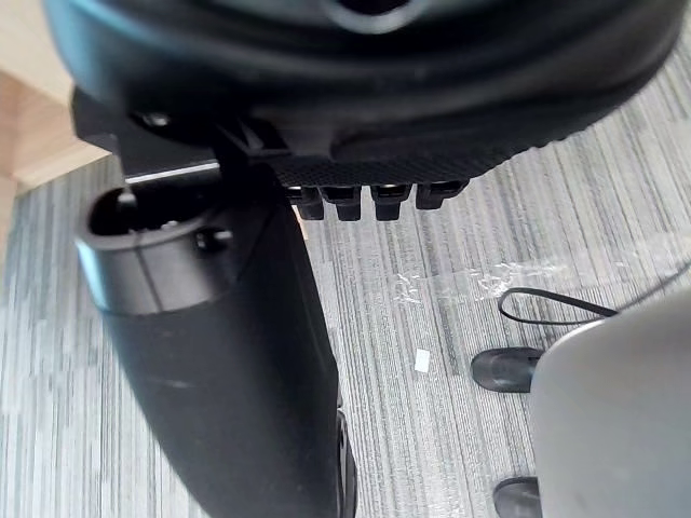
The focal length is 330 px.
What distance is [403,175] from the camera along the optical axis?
3.15 inches

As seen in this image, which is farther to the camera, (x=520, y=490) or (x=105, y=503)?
(x=105, y=503)

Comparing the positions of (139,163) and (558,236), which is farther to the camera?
(558,236)

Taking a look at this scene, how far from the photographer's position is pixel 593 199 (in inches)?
21.91

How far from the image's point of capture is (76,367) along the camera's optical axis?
83.8 cm

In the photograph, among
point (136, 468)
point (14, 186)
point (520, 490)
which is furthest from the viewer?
point (14, 186)

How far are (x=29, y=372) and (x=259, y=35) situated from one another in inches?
50.20

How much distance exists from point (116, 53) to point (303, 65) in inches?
0.90

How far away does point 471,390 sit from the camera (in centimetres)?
56.1

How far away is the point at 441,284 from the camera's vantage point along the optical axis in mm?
608

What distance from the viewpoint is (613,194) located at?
54.8 cm

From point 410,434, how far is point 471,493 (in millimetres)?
126

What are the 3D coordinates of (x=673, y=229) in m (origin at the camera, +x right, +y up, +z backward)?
(0.509, 0.053, -0.511)

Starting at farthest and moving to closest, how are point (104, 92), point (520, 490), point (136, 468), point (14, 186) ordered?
point (14, 186)
point (136, 468)
point (520, 490)
point (104, 92)

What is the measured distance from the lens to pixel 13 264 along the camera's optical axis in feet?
3.183

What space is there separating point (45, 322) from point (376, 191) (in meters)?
1.194

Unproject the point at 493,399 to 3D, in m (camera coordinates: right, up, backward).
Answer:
(0.237, -0.231, -0.548)

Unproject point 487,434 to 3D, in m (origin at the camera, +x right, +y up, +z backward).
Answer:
(0.224, -0.286, -0.541)

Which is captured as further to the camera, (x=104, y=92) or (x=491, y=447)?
(x=491, y=447)

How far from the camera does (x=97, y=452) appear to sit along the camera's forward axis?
2.502ft

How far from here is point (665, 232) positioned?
1.685 ft

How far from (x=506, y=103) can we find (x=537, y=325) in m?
0.589

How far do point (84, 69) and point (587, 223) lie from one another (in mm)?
669
